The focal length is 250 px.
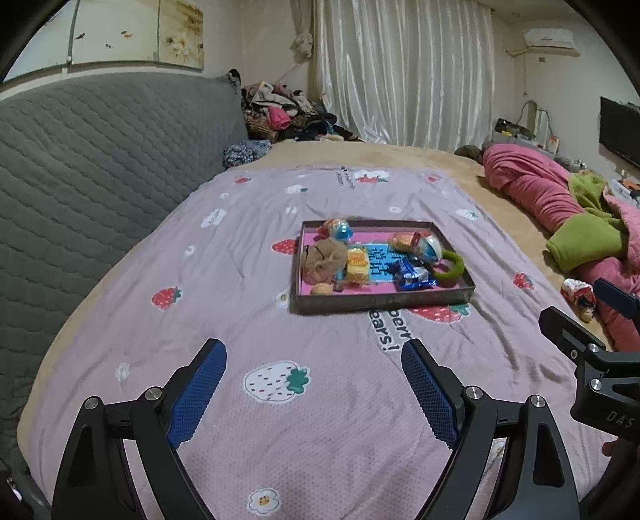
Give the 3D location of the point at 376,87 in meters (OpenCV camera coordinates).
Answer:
(0.610, -1.897, 1.938)

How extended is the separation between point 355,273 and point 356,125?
92.07 inches

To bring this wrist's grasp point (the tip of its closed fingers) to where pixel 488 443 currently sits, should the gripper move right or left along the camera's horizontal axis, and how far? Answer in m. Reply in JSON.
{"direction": "right", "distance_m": 0.049}

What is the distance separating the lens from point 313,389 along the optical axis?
0.269m

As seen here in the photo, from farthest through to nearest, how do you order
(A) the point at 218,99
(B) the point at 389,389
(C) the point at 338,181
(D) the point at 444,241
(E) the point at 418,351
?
(A) the point at 218,99
(C) the point at 338,181
(D) the point at 444,241
(B) the point at 389,389
(E) the point at 418,351

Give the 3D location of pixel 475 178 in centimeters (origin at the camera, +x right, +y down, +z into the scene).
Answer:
(78.0, -47.1, 96.4)

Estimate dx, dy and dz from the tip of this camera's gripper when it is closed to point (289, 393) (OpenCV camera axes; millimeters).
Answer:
(-31, 104, 134)

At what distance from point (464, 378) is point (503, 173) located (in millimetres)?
922

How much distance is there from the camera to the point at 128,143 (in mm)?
506

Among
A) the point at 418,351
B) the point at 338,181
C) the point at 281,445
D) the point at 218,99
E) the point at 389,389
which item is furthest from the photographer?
the point at 218,99

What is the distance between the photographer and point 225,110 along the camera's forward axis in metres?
1.155

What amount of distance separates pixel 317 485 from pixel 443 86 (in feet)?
10.510

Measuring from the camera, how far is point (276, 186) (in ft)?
2.499

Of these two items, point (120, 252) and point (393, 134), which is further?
point (393, 134)

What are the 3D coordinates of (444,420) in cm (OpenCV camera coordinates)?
(4.4, 5.0, 6.5)

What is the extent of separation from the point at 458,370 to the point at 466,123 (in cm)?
316.1

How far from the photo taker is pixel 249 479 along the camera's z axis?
0.587 feet

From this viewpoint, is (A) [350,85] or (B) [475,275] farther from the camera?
(A) [350,85]

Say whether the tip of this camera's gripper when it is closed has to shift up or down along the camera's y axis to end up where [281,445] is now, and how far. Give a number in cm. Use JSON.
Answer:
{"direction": "down", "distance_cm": 14.4}

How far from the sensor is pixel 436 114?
2.118 m

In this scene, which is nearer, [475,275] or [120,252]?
[475,275]

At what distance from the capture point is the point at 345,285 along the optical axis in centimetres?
41.6

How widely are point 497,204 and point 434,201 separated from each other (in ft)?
1.087

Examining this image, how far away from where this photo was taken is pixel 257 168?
1.036 meters

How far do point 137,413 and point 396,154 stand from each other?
1480 mm

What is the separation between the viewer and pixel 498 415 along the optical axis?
5.5cm

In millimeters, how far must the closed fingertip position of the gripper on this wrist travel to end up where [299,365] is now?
186
